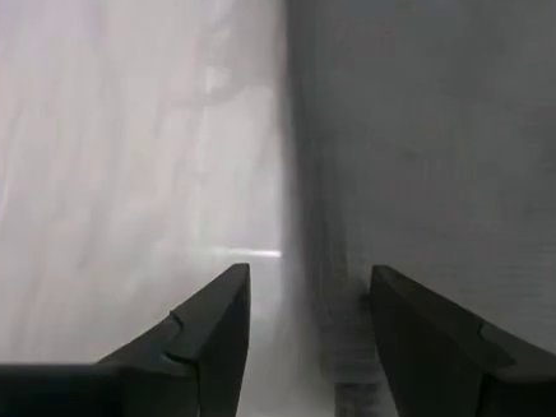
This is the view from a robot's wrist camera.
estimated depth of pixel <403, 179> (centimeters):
15.0
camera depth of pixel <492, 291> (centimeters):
14.8
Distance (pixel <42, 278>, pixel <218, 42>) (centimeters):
10.3
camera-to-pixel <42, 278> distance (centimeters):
12.5
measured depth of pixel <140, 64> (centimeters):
14.8
